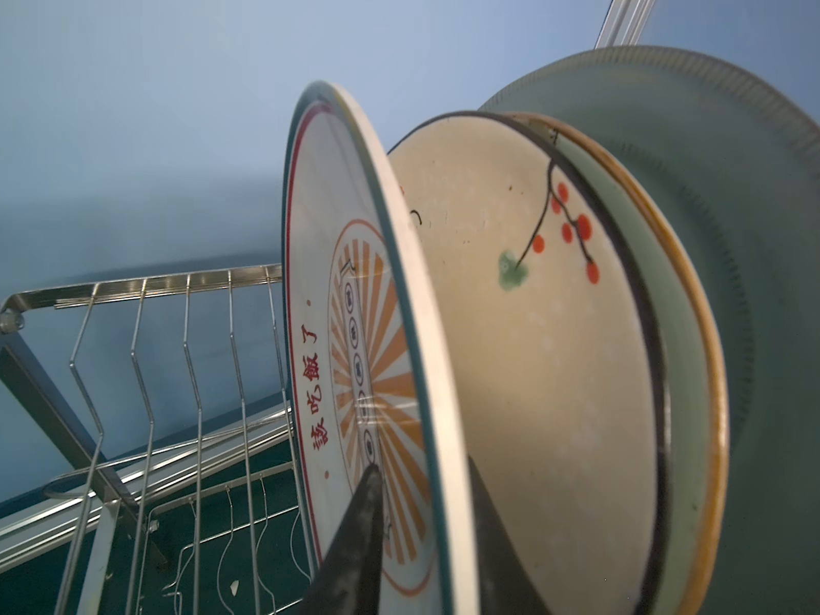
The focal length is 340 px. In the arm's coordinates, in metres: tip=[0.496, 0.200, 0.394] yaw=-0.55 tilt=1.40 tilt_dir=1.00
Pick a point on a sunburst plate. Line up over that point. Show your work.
Sunburst plate: pixel (334, 341)
Spot straight below the gripper: (405, 478)
Gap right in the picture ≈ -0.029 m
Gap up in the picture ≈ 0.064 m
Picture right, in the arm's axes = (cos(yaw), sin(yaw)) = (cos(-0.55), sin(-0.55)) = (0.853, -0.523)
Picture up, in the arm's axes = (-sin(yaw), cos(yaw)) = (0.523, 0.853)
Move = gap right × picture right + gap up × picture up = -0.029 × (0.853, -0.523) + 0.064 × (0.523, 0.853) = (0.009, 0.070) m
New position = tip + move = (0.496, 0.200) + (0.009, 0.070) = (0.505, 0.270) m
Length of the move = √(0.009² + 0.070²) = 0.071 m
Lined up before moving (within 0.02 m)? 0.071 ≥ 0.02, so no
